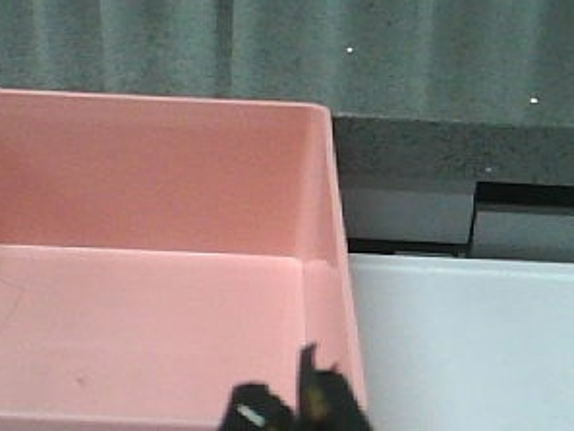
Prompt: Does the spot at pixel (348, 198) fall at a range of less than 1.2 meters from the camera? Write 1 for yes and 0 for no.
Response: 1

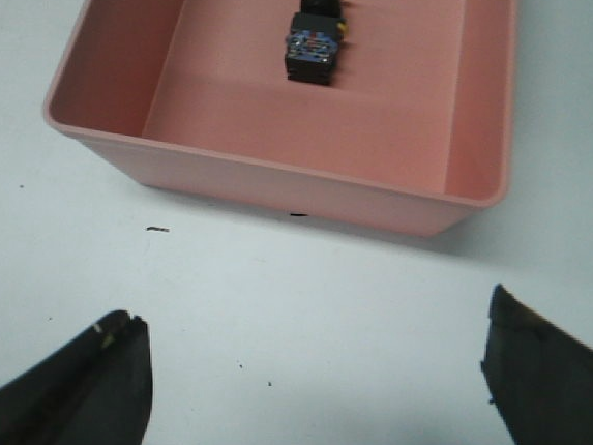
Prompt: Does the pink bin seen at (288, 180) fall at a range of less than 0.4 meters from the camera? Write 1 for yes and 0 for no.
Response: 1

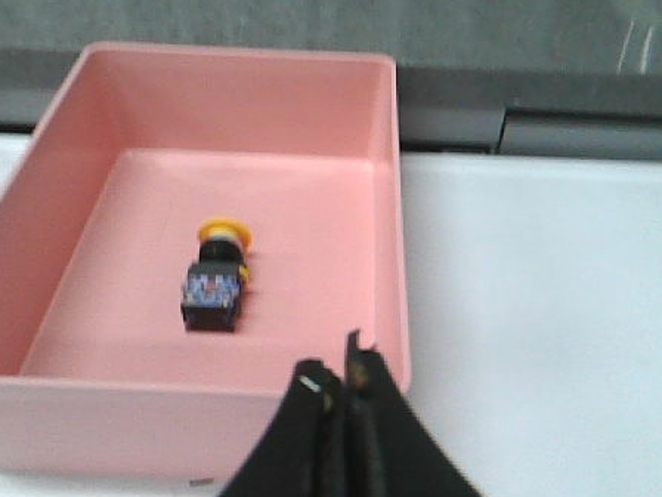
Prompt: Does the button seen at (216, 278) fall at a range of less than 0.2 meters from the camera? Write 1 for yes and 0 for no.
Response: 0

